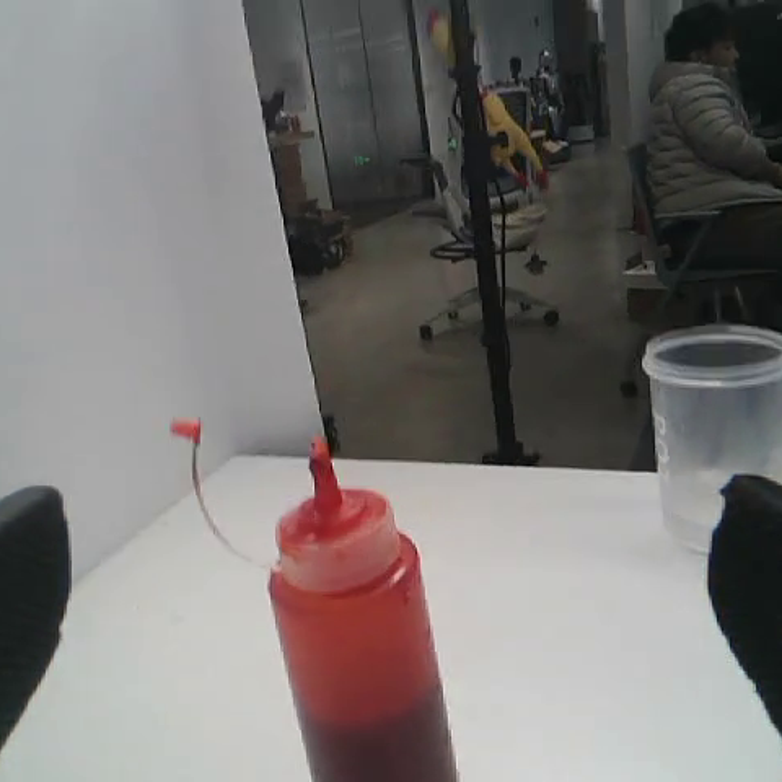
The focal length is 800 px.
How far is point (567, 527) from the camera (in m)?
0.66
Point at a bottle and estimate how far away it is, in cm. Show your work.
Pixel: (357, 644)
Edges: (278, 628), (426, 602)
Span in pixels = √((426 − 278)² + (628 − 602)²) = 150 px
True span ≈ 6.6 cm
Distance = focal length × true span / span in pixels = 800 × 6.6 / 150 = 35.2 cm
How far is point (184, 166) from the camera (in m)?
0.78
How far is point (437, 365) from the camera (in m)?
3.72
